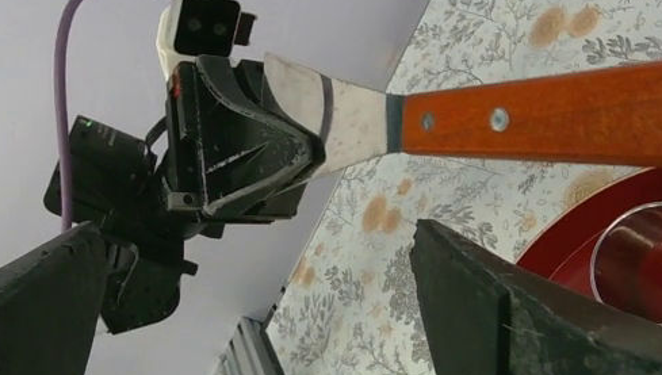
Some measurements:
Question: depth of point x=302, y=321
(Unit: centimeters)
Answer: 73.3 centimeters

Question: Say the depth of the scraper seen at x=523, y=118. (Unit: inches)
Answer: 6.9 inches

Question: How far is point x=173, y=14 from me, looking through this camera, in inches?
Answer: 14.3 inches

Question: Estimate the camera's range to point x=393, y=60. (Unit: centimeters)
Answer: 86.6 centimeters

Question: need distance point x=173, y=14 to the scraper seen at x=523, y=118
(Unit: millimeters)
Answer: 262 millimeters

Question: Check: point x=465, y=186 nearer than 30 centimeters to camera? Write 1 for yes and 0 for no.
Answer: 0

